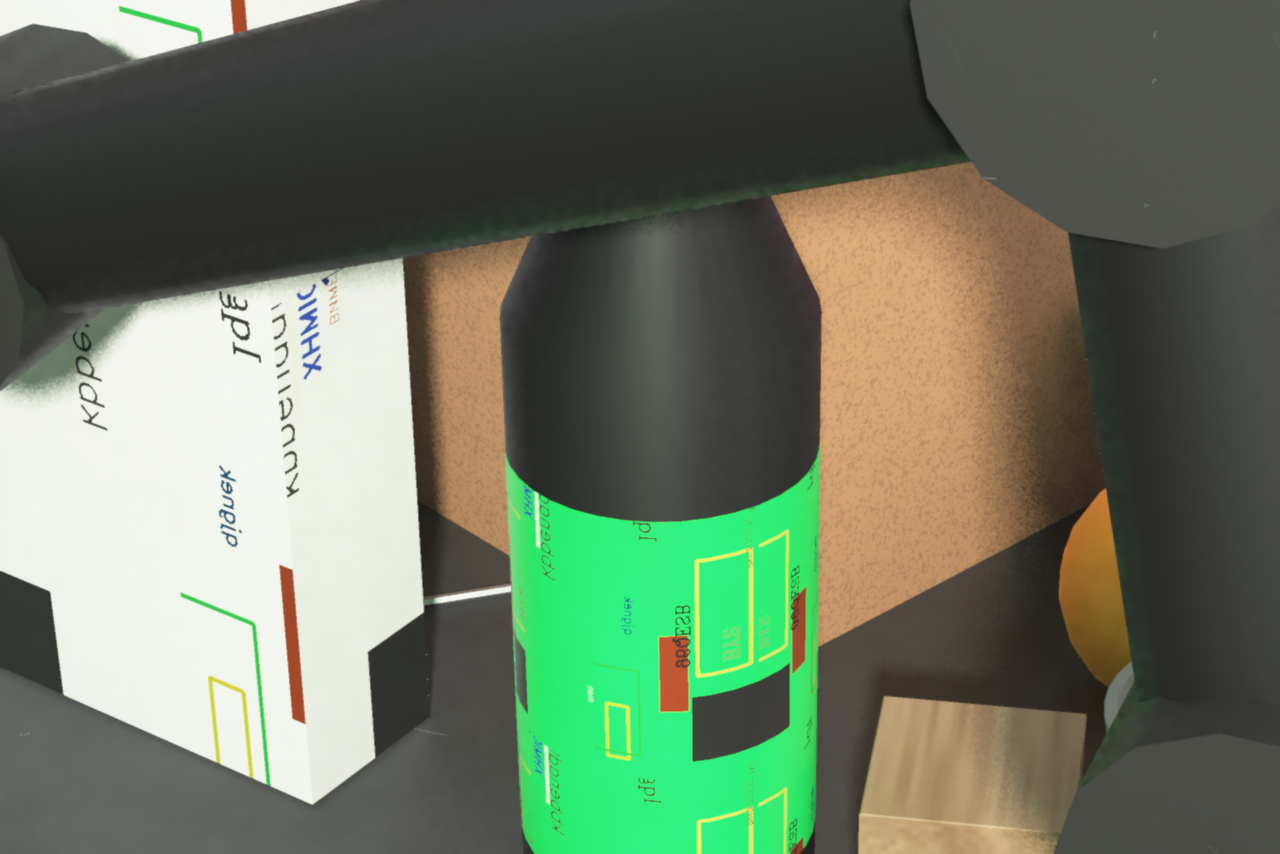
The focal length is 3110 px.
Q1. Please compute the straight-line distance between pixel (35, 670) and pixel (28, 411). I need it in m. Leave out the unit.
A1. 0.093

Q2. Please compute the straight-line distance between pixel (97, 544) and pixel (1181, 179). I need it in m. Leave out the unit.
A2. 0.486

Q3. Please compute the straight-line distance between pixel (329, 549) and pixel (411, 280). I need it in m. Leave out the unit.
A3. 0.155

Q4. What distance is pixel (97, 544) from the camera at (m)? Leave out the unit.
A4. 0.885

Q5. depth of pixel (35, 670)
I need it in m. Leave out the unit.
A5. 0.929

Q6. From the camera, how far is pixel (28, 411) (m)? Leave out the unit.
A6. 0.878

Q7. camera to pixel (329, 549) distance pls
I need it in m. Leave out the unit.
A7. 0.849

